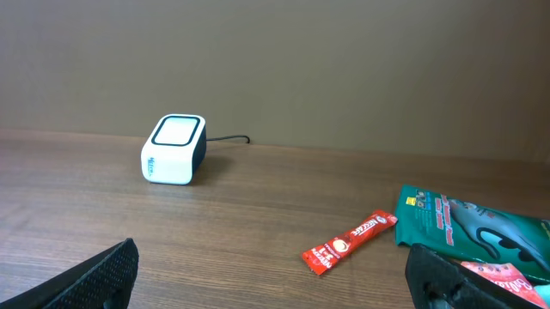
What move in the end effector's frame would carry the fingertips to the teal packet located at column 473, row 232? 0.261 metres right; 0.173 metres down; 0.216 metres forward
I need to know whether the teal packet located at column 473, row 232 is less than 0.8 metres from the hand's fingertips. Yep
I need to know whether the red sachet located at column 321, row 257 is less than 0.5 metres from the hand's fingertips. Yep
